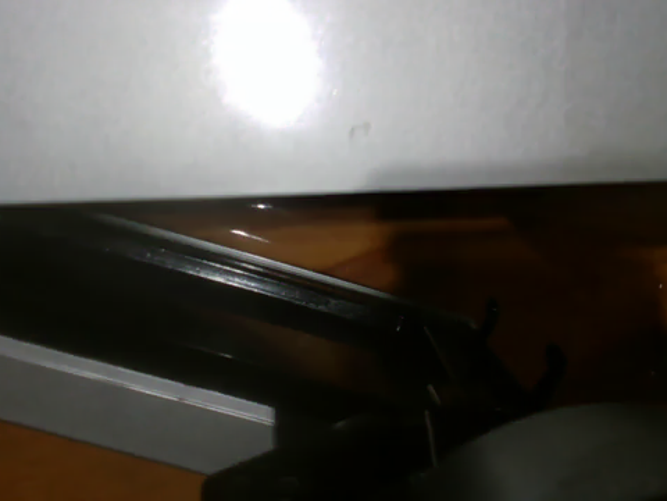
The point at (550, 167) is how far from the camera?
~0.200 m
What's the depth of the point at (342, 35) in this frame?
~0.192 m
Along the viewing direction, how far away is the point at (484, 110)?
~0.196 m
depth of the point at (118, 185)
~0.202 m
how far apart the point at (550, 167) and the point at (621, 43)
~0.042 m
